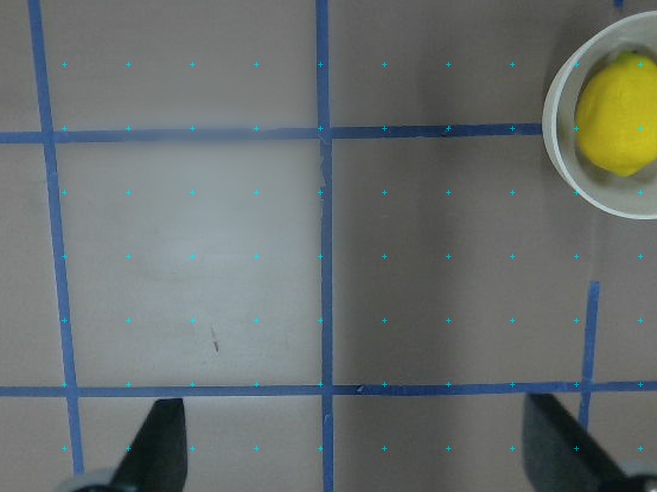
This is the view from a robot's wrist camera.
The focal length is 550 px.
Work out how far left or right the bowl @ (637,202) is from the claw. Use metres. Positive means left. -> -0.247
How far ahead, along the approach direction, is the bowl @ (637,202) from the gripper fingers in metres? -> 0.283
